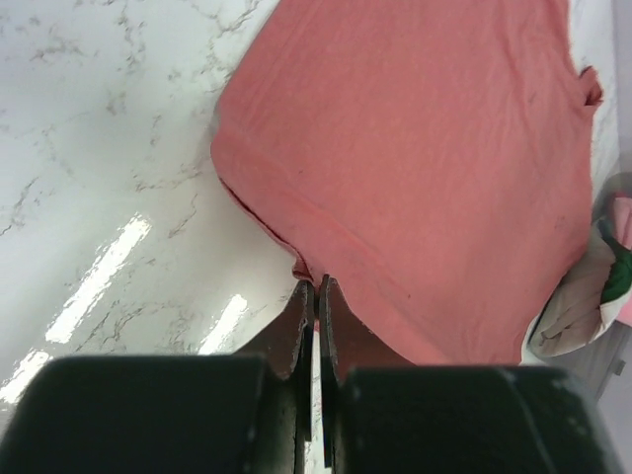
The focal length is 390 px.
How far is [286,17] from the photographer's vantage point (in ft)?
0.735

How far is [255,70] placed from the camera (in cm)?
22.1

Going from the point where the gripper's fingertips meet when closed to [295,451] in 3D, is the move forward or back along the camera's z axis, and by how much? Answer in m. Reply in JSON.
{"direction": "back", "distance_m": 0.083}

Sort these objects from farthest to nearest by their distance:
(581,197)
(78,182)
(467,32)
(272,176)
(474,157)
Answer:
(581,197) → (474,157) → (467,32) → (272,176) → (78,182)

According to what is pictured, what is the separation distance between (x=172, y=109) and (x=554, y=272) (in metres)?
0.638

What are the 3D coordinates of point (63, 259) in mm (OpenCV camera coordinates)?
(-124, 10, 185)

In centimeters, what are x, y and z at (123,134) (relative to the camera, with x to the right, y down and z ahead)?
(-9.6, -5.1, 18.7)

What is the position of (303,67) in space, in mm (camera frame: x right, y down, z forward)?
(-11, -107, 241)

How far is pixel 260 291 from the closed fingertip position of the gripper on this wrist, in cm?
12.5

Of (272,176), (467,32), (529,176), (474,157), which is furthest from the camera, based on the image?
(529,176)

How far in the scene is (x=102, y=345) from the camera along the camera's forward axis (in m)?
0.208

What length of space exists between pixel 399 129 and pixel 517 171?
23.5 cm

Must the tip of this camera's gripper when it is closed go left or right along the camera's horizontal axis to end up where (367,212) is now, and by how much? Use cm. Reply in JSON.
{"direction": "right", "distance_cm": 3.9}

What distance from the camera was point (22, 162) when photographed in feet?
0.541

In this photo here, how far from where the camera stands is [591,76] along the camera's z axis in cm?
50.6

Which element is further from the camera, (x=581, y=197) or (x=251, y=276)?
(x=581, y=197)

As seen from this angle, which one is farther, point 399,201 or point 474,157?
point 474,157

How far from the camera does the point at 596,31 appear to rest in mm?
507

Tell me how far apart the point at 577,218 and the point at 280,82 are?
0.580 m

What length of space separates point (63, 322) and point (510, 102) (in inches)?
17.32

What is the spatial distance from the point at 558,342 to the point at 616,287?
0.435ft

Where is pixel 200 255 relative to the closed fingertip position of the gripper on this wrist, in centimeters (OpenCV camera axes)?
(-7.0, -0.9, 8.2)

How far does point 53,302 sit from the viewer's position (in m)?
0.187

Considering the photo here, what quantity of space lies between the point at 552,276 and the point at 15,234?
0.694 meters

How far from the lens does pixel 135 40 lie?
17.9 centimetres

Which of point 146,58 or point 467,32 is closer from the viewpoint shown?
point 146,58

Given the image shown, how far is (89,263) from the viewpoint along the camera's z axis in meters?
0.193
